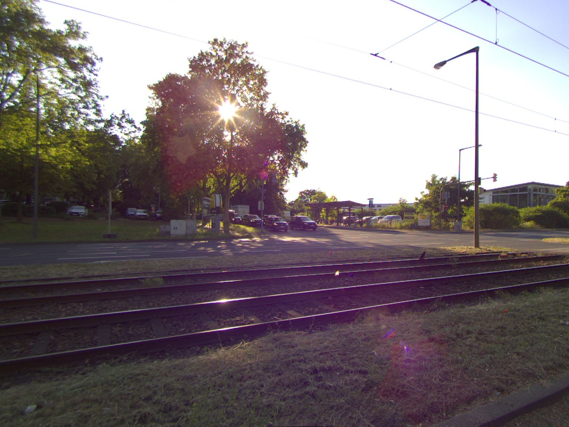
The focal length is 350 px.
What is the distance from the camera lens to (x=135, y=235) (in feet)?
83.8

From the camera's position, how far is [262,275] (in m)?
9.29

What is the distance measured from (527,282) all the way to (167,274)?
8.56 metres

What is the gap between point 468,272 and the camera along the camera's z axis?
903 cm

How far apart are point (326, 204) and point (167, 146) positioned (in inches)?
1147

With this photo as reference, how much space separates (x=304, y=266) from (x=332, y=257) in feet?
5.92

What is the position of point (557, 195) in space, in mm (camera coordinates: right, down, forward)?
(51622, -3283, 63081)

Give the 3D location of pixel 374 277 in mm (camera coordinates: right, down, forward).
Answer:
(2236, 1528, 8539)

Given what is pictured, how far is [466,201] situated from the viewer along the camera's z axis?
44552mm

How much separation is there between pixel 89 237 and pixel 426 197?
125ft

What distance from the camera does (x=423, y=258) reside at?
12.9 meters

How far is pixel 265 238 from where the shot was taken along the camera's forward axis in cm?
2426

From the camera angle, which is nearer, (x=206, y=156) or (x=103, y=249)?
(x=103, y=249)

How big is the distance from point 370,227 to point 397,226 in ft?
12.1

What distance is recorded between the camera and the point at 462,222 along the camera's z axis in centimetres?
4913

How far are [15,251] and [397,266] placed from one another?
15.6m

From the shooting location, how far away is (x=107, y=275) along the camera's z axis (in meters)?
8.81

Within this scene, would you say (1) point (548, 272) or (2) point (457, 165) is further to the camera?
(2) point (457, 165)

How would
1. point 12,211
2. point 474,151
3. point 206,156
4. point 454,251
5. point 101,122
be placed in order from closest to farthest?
1. point 454,251
2. point 474,151
3. point 101,122
4. point 206,156
5. point 12,211

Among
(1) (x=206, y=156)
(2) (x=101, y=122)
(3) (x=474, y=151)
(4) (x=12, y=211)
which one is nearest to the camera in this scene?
(3) (x=474, y=151)

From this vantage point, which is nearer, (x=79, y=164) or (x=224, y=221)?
(x=79, y=164)

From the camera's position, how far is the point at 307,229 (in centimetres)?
3744

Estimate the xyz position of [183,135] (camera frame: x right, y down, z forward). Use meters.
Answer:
(-8.71, -6.47, 30.95)
